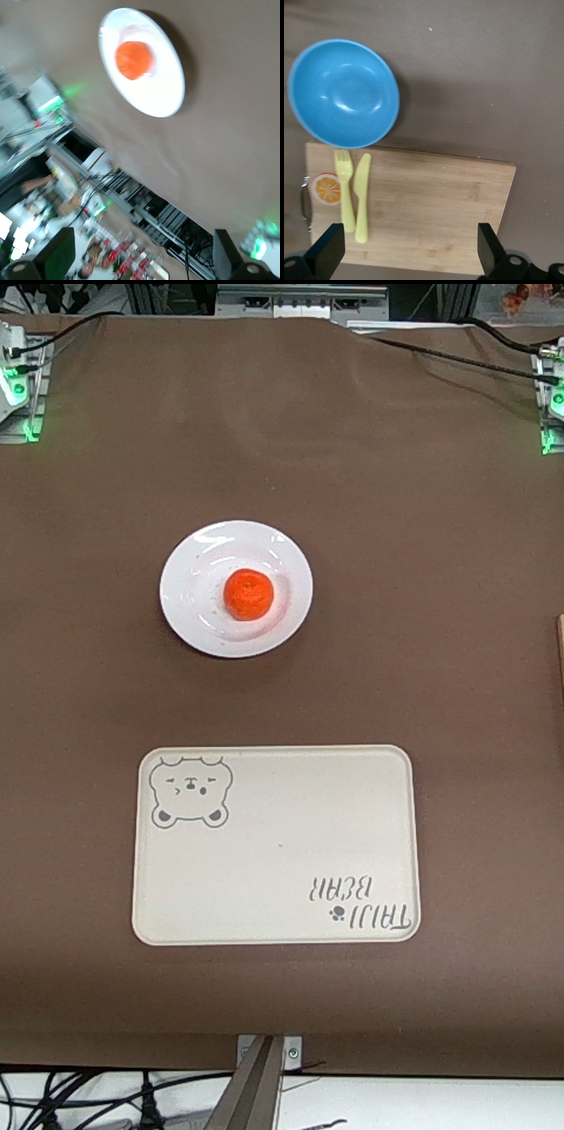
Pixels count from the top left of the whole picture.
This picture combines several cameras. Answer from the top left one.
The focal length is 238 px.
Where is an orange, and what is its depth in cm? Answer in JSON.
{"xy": [134, 59], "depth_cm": 44.3}
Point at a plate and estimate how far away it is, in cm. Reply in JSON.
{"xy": [162, 93], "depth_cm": 49.4}
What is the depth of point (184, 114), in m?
0.51
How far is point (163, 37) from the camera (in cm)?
38.6
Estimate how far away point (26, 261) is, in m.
0.11
